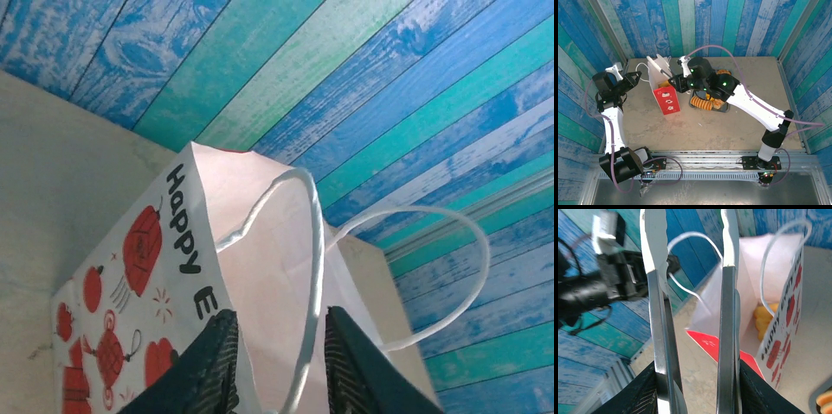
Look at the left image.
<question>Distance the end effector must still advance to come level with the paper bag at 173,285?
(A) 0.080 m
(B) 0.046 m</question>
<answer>(A)</answer>
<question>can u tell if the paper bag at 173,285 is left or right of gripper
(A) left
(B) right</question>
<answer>(A)</answer>
